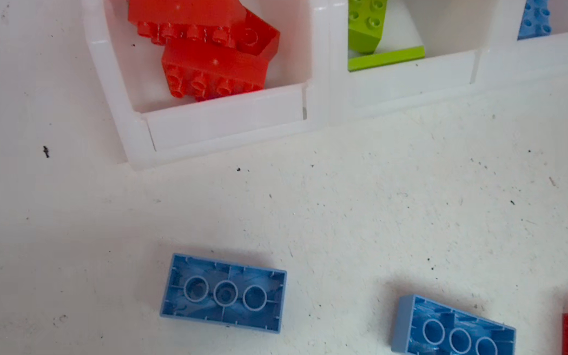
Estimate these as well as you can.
Question: Is the lone blue brick at column 222, row 292 less than 13 cm out from the lens?
Answer: Nope.

Question: Is the containers at column 226, row 122 at less than 44 cm from the camera?
Answer: Yep.

Question: I'd like the distance from the camera to pixel column 134, row 245. (in centimetres) No need to be exact.
Answer: 22 cm.

Question: I want to know how far the lone blue brick at column 222, row 292 is from pixel column 214, row 163. (in centimetres) No need to be exact.
Answer: 8 cm.

Question: The containers at column 226, row 122 is how far from pixel column 134, row 245? (in centimetres) No need to be exact.
Answer: 9 cm.

Question: Where along the depth axis is pixel column 103, row 151, counting from the camera? (in centimetres) No need to be exact.
Answer: 23 cm.

Question: Can you tell how far pixel column 550, row 334 is from the camera? (in centimetres) No need to be exact.
Answer: 23 cm.

Question: Report the point-to-point distance between pixel column 7, row 119 and pixel column 398, row 352. (in centimetres) No need to be exact.
Answer: 28 cm.

